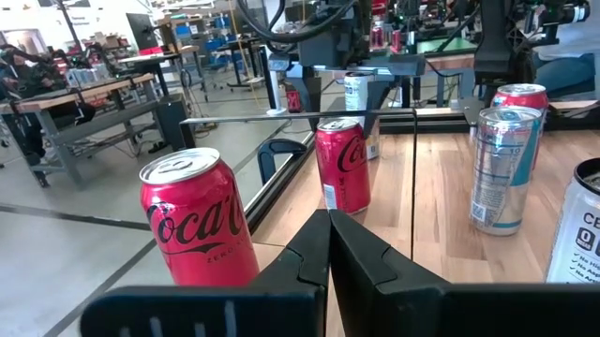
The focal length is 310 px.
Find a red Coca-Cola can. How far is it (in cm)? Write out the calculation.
Position in the image: (192, 207)
Edge pixels: (154, 234), (242, 209)
Apparent size = sqrt((242 - 154)^2 + (234 - 209)^2) = 91 px
Real size ≈ 6.1 cm
Depth = focal length * real size / apparent size = 310 * 6.1 / 91 = 20.8 cm
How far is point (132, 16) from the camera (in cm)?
369.0
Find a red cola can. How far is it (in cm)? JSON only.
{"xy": [521, 95], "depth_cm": 39.7}
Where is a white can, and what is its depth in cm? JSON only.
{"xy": [357, 80], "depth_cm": 49.8}
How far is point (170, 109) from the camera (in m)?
3.25
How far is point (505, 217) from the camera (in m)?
0.33
